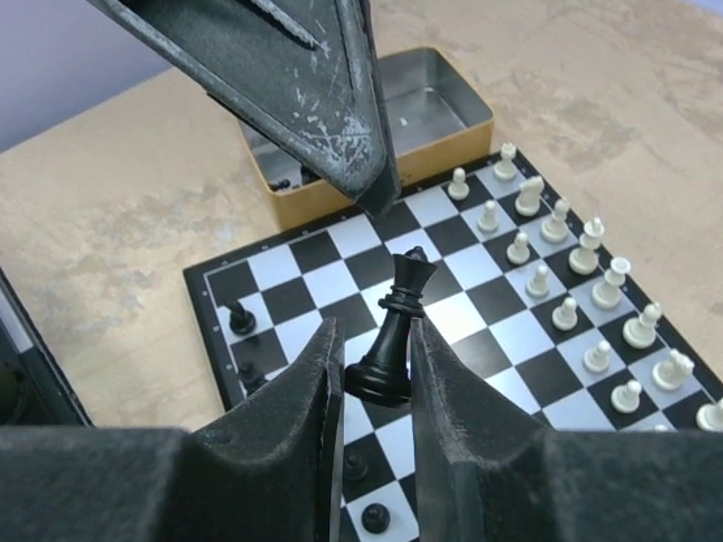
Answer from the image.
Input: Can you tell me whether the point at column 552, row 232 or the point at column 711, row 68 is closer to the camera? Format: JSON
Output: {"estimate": "point at column 552, row 232"}
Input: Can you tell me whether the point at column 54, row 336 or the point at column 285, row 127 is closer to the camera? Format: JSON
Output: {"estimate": "point at column 285, row 127"}
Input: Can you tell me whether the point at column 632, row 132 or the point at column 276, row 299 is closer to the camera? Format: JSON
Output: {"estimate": "point at column 276, row 299"}
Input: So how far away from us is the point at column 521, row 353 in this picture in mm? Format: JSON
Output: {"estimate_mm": 357}
